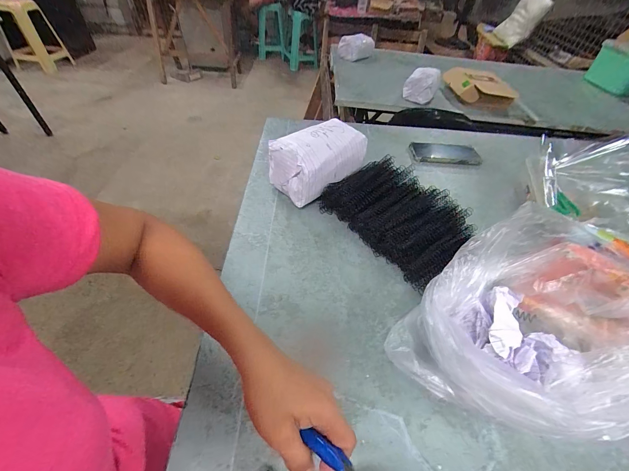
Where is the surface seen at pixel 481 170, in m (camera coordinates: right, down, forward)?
(0.430, -0.167, 0.739)

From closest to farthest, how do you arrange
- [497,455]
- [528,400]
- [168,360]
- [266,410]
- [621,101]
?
[266,410], [528,400], [497,455], [168,360], [621,101]

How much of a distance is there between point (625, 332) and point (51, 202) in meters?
0.604

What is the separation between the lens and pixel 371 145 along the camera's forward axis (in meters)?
0.787

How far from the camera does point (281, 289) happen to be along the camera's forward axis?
432 millimetres

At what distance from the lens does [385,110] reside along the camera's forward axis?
1.339 m

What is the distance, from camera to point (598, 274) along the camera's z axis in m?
0.367

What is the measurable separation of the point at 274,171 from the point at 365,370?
38.7 cm

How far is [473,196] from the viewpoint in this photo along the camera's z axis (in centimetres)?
66.3

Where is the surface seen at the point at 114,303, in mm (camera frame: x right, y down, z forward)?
(-941, 318, 1352)

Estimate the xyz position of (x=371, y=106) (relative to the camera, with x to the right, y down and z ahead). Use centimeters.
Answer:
(26.6, -60.3, 134.0)

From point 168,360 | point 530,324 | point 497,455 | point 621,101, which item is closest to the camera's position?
point 497,455

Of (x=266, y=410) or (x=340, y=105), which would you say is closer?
(x=266, y=410)

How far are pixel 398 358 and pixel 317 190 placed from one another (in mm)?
314

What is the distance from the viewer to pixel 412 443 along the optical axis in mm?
311

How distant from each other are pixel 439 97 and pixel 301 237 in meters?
1.444

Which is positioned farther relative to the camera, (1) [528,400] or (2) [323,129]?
(2) [323,129]

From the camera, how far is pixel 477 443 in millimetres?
315

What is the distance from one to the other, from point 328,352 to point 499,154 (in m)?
0.763

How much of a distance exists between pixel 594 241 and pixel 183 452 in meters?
0.569

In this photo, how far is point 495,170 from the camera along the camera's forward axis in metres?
0.741

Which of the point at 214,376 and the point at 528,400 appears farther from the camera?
the point at 214,376

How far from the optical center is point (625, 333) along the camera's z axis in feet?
1.127
